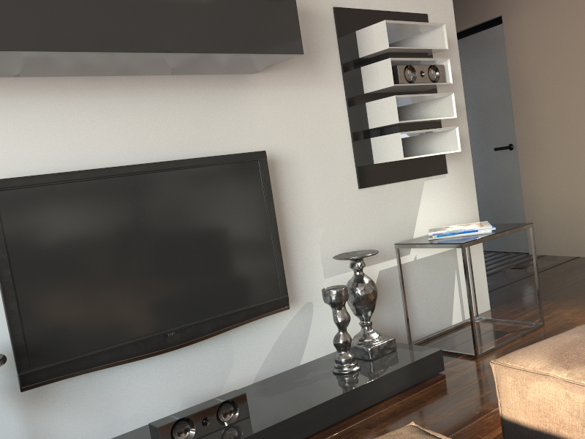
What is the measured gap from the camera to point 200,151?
274 centimetres

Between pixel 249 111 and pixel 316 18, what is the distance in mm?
633

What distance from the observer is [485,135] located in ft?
19.3

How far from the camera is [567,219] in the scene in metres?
5.15

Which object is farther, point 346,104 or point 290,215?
point 346,104

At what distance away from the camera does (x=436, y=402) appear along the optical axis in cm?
255

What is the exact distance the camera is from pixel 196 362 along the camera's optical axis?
2.68 meters

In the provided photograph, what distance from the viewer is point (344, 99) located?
3.22 metres

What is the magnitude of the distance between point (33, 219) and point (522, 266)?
13.0 ft

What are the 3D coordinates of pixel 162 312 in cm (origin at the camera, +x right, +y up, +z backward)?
(-49, -35, -246)

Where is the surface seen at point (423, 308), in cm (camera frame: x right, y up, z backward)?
(72, -49, -352)

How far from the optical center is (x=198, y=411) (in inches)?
91.2

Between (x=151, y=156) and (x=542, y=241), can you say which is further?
(x=542, y=241)

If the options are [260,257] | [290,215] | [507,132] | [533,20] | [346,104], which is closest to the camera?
[260,257]

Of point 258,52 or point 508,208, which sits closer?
point 258,52

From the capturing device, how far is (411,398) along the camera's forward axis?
8.66 ft

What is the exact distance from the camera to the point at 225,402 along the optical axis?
2395 mm

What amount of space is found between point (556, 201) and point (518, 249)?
674 millimetres

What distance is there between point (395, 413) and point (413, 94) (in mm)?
1568

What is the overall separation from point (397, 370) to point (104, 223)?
4.35 ft

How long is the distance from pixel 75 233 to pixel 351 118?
1512 mm

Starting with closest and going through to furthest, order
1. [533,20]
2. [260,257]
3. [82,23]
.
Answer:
[82,23] < [260,257] < [533,20]

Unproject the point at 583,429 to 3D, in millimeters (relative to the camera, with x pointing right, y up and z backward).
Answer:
(713, -515, -1514)
